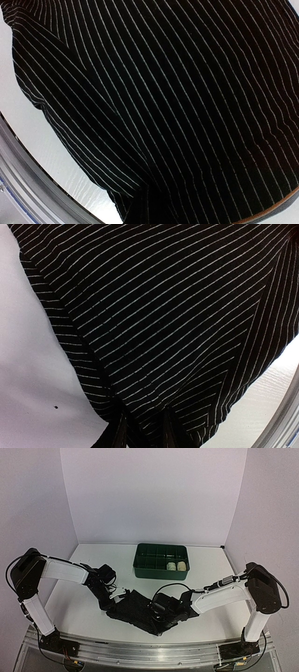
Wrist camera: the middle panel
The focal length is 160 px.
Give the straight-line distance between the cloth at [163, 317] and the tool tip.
~63 mm
